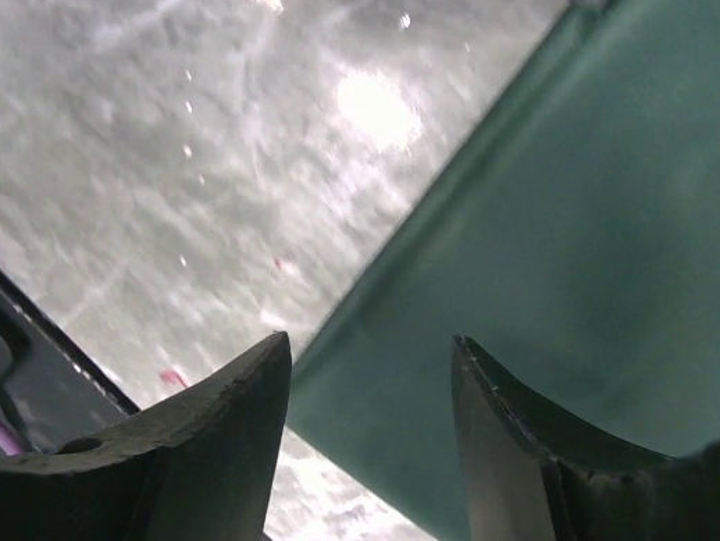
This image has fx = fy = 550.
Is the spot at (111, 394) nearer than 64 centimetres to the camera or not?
yes
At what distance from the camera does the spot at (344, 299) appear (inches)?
8.0 inches
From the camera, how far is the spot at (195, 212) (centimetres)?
20.9 centimetres
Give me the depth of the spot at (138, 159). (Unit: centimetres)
20.9 centimetres
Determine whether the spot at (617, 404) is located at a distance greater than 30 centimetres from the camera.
no
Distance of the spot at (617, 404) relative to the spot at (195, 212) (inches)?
6.6 inches
